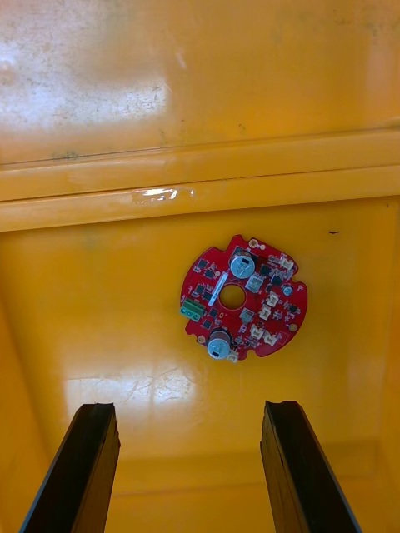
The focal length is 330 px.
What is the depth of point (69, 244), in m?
0.24
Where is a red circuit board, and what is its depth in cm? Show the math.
Location: (275, 272)
Edges: (189, 271), (299, 326)
Apparent size = sqrt((299 - 189)^2 + (326 - 271)^2) = 123 px
Actual size ≈ 9.1 cm
Depth = focal length * actual size / apparent size = 330 * 9.1 / 123 = 24.4 cm
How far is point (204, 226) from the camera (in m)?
0.23
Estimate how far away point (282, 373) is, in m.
0.27
